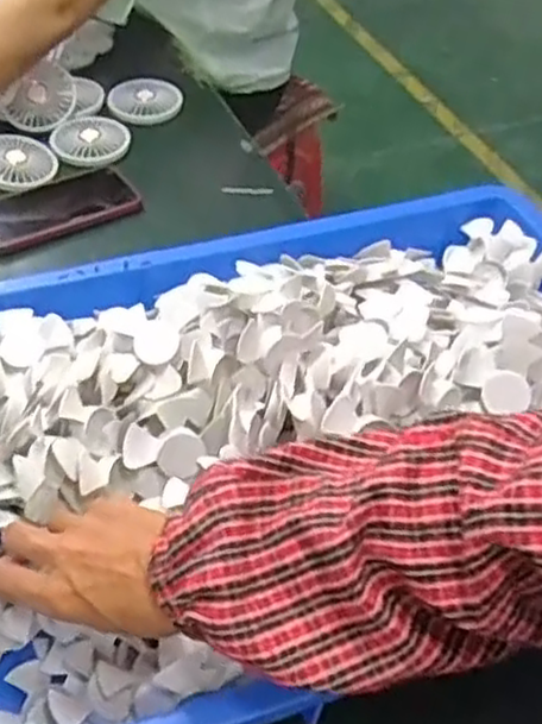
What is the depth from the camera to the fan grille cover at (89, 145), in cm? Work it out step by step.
Edges: (48, 142), (131, 142)
True size parallel to the image plane ≈ 9.4 cm
Size in the image = 131 − 48 = 83 px
Focal length ≈ 840 px
Depth = focal length × true size ÷ size in the image = 840 × 9.4 ÷ 83 = 95.1 cm
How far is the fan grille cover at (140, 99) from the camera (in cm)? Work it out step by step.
Edges: (106, 100), (184, 100)
True size parallel to the image plane ≈ 9.5 cm
Size in the image = 184 − 106 = 78 px
Depth = focal length × true size ÷ size in the image = 840 × 9.5 ÷ 78 = 102.3 cm
